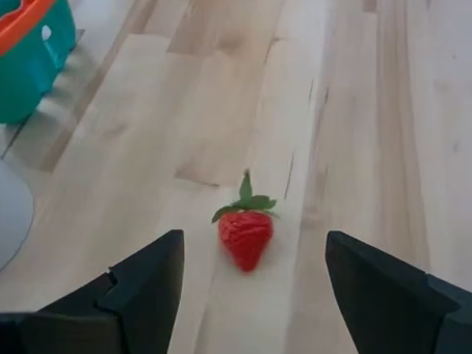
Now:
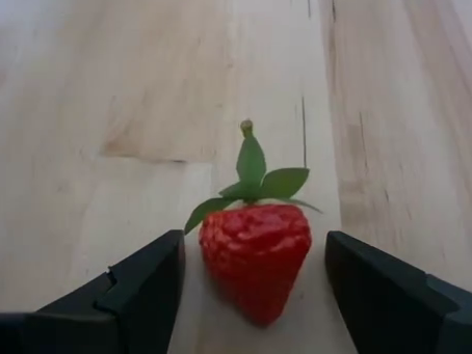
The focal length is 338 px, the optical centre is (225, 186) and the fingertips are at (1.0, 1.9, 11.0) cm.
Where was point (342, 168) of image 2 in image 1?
[307, 197]
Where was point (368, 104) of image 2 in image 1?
[333, 161]
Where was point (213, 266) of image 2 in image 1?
[221, 237]
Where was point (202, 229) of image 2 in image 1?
[220, 220]
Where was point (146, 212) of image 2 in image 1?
[194, 212]
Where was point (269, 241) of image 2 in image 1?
[247, 228]
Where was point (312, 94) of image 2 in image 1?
[299, 151]
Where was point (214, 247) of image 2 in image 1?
[223, 228]
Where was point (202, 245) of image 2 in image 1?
[218, 227]
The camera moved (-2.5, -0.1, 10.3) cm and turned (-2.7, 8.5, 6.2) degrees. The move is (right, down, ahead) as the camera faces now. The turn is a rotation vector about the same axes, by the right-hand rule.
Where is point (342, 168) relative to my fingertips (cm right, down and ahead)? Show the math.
Match in image 1: (307, 197)
Lens distortion: small
Corrected for the turn = (307, 197) rotated by (2.7, -8.5, -6.2) degrees = (255, 175)
Parallax in x = 255 − 342 = -87 px
Pixels from centre = 255 − 225 = 30 px
Depth = (focal length × move right − pixels from centre × move ahead) ÷ parallax = (338 × (-2.5) − 30 × 10.3) ÷ (-87) = (-845 − 309) ÷ (-87) = -1154 ÷ (-87) = 13.3 cm
Right of the camera = (x − centre x) × depth ÷ focal length = (342 − 225) × 13.3 ÷ 338 = 4.6 cm
Down from the camera = (y − centre y) × depth ÷ focal length = (168 − 186) × 13.3 ÷ 338 = -0.7 cm
Offset = (right, down, depth) − fingertips = (4.6, -0.7, 13.3) − (1.0, 1.9, 11.0) = (3.6, -2.6, 2.3) cm
Between the fingers? no
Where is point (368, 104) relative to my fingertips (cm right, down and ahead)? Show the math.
Match in image 1: (333, 161)
Lens distortion: small
Corrected for the turn = (333, 161) rotated by (2.7, -8.5, -6.2) degrees = (276, 138)
Parallax in x = 276 − 368 = -92 px
Pixels from centre = 276 − 225 = 51 px
Depth = (focal length × move right − pixels from centre × move ahead) ÷ parallax = (338 × (-2.5) − 51 × 10.3) ÷ (-92) = (-845 − 525.3) ÷ (-92) = -1370.3 ÷ (-92) = 14.9 cm
Right of the camera = (x − centre x) × depth ÷ focal length = (368 − 225) × 14.9 ÷ 338 = 6.3 cm
Down from the camera = (y − centre y) × depth ÷ focal length = (104 − 186) × 14.9 ÷ 338 = -3.6 cm
Offset = (right, down, depth) − fingertips = (6.3, -3.6, 14.9) − (1.0, 1.9, 11.0) = (5.3, -5.5, 3.9) cm
Between the fingers? no
